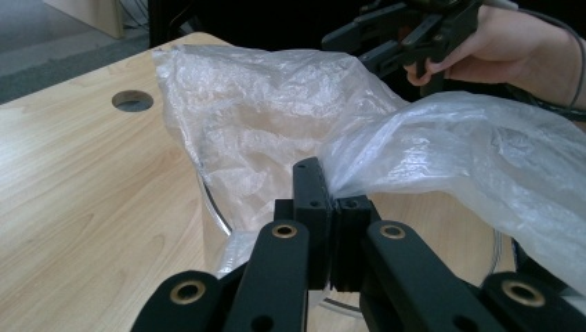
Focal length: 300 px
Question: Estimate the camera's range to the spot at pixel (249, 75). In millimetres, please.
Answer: 181 millimetres

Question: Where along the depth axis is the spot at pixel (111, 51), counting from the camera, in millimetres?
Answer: 1611 millimetres

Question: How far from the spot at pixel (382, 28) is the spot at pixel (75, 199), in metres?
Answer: 0.328 metres

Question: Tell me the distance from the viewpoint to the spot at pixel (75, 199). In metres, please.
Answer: 0.275 metres

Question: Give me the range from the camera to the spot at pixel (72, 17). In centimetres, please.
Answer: 175.5 centimetres

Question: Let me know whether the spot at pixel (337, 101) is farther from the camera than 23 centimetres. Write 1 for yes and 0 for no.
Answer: 0

